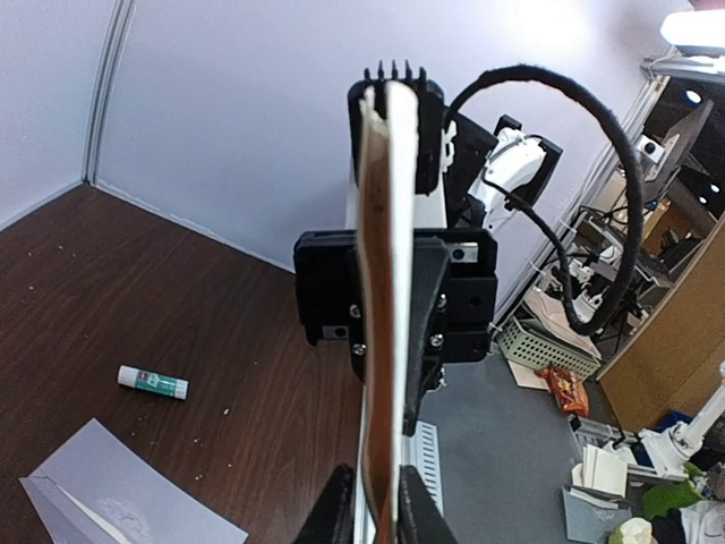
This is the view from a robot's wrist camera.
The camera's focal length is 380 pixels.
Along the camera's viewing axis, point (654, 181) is 56.8 centimeters out.
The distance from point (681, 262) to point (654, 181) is 258.8 centimeters.
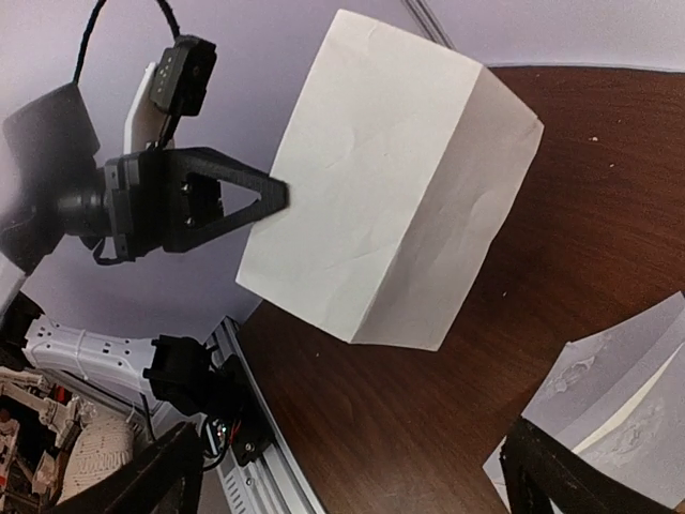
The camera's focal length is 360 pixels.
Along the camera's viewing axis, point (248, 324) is 60.8 centimeters out.
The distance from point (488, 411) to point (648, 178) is 29.5 centimeters.
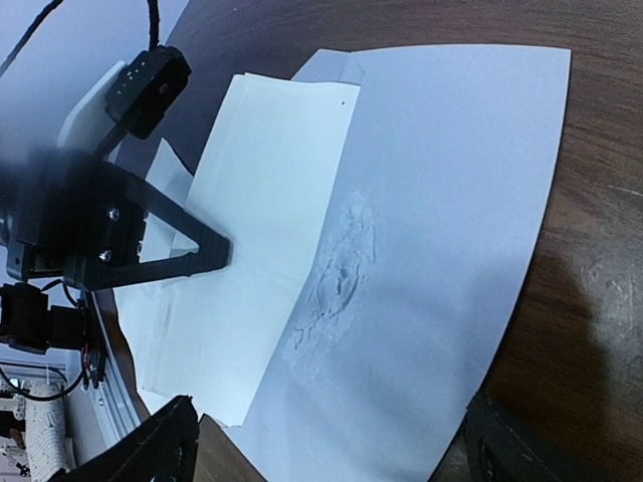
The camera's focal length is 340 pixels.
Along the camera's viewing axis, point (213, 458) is 17.3 centimeters out.
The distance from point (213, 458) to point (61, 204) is 16.8 centimeters.
